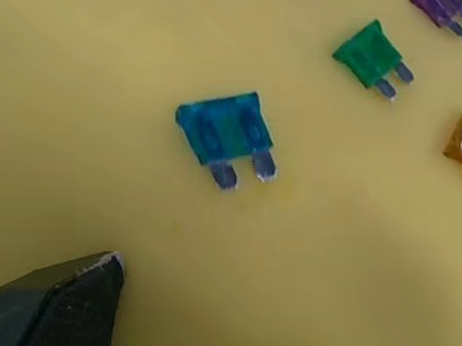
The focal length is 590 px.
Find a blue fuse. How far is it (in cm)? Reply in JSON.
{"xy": [226, 128], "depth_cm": 12.2}
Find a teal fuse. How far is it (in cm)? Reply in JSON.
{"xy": [369, 54], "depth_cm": 15.3}
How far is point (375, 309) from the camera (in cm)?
12.0
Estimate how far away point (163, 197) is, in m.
0.114
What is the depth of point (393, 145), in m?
0.147
